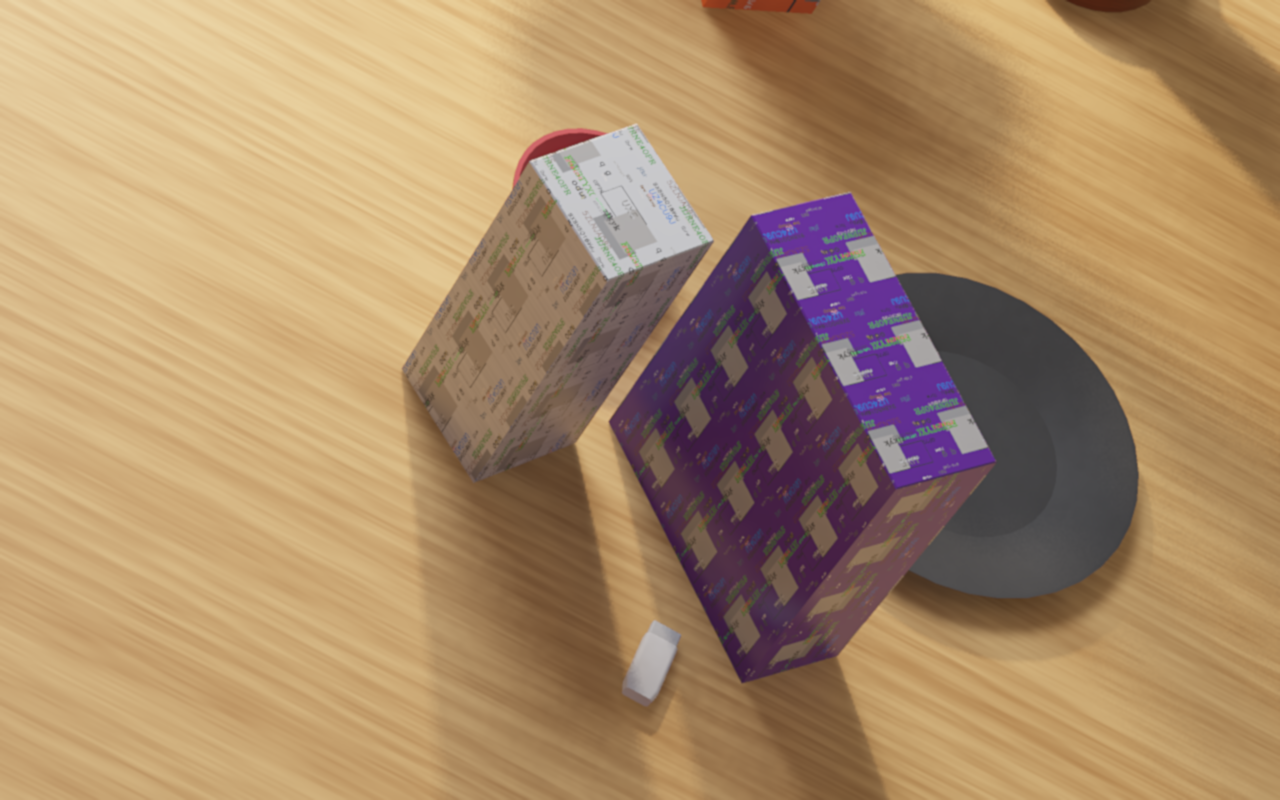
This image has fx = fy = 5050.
the camera and the spot at pixel (1104, 609) more than 16 feet apart?
Answer: No.
Estimate the distance that separates the plug located at (651, 664) and the box located at (556, 301).
Answer: ~0.7 feet.
Give me the depth of the plug located at (651, 664).
Answer: ~8.8 feet.
Depth reading at the box located at (556, 301)?
Answer: ~8.5 feet.
What's the spatial distance between the spot at pixel (881, 8) and the spot at pixel (1104, 609)?
Answer: ~1.3 feet.
Distance between the spot at pixel (739, 397) and the spot at pixel (815, 217) please
Answer: ~0.3 feet.
